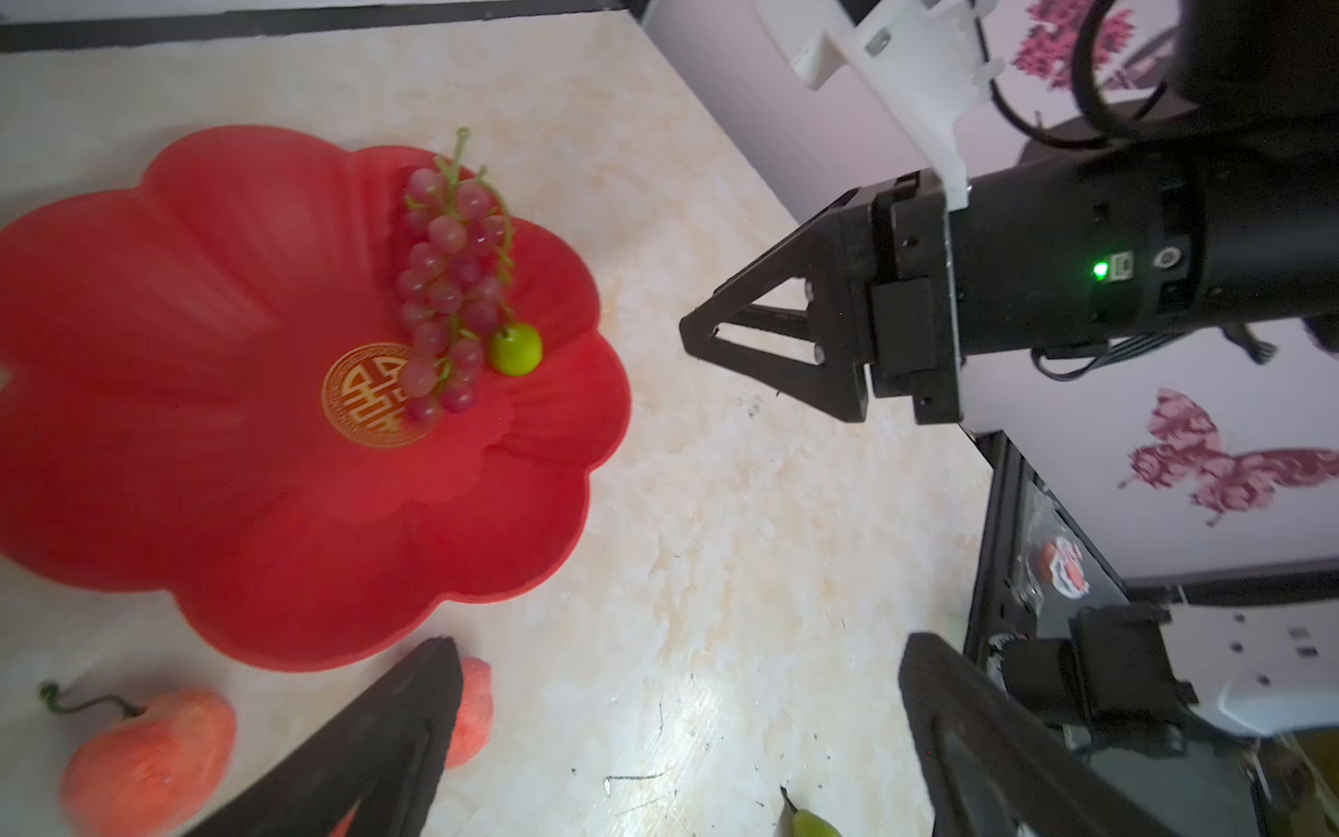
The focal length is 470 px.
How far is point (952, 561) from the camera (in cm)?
48.1
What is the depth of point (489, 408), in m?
0.291
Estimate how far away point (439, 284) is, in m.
0.264
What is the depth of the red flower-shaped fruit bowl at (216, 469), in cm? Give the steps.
True span: about 24.2 cm
Edge pixels: (315, 138), (315, 669)
Span in pixels = 669 - 138 = 531 px
Distance = focal length * true span / span in pixels = 470 * 24.2 / 531 = 21.4 cm
